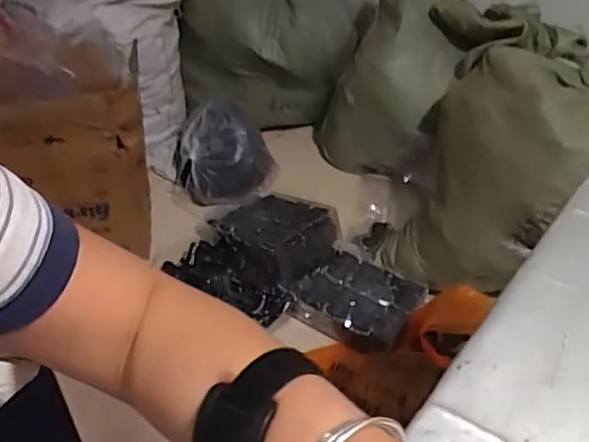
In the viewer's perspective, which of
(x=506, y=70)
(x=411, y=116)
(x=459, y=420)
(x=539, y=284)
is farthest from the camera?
(x=411, y=116)

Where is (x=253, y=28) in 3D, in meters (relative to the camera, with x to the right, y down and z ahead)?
(-0.105, -0.498, 1.566)

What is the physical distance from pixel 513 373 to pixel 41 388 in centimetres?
43.2

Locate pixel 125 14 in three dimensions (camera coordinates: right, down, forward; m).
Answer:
(-0.377, -0.459, 1.355)

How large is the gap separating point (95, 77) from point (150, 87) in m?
0.35

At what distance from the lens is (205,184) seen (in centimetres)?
153.0

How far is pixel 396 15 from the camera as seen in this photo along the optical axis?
65.83 inches

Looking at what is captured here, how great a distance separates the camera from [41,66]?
111.1 centimetres

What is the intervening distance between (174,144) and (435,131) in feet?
2.26

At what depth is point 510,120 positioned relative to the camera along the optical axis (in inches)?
45.47

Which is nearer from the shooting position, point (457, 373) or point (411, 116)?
point (457, 373)

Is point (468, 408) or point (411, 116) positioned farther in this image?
point (411, 116)

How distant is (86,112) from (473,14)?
925 millimetres

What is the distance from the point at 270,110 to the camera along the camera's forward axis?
1.72 metres

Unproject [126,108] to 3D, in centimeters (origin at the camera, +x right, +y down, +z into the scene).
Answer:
(-33.1, -22.2, 119.8)

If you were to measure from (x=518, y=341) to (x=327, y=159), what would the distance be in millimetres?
1298

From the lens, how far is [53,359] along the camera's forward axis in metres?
0.30

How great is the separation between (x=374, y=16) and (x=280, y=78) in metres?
0.31

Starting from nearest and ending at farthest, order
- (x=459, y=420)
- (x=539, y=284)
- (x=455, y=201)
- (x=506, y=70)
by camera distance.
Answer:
(x=459, y=420) → (x=539, y=284) → (x=506, y=70) → (x=455, y=201)

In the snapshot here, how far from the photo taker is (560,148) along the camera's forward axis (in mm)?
1046

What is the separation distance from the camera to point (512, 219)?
117.3 cm

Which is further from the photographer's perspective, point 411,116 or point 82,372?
point 411,116

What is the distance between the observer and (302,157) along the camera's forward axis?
1.74 meters
